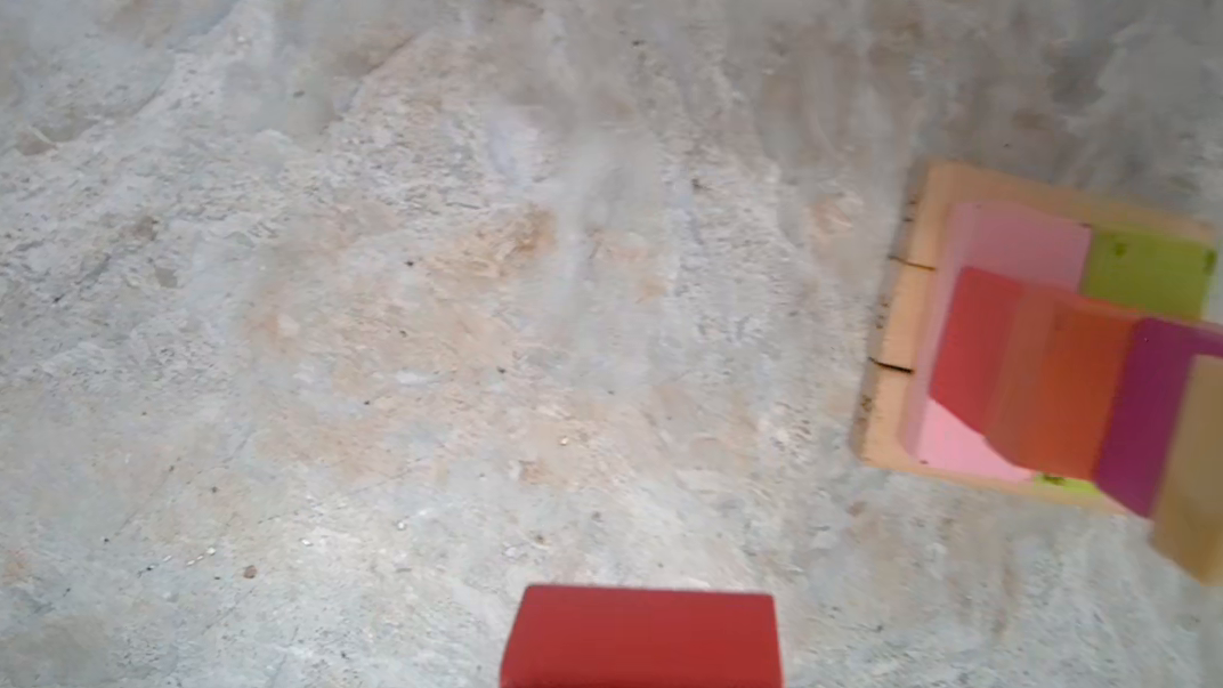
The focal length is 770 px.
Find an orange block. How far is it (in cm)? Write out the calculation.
Position in the image: (1066, 355)
Opposite edges: (1030, 467), (1083, 296)
Size in pixels = sqrt((1083 - 1030)^2 + (467 - 296)^2) = 179 px
Actual size: about 3.0 cm
Distance = focal length * actual size / size in pixels = 770 * 3.0 / 179 = 12.9 cm
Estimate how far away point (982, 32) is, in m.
0.199
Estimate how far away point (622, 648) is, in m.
0.085
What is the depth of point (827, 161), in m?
0.204
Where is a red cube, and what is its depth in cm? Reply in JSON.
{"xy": [639, 678], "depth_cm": 8.2}
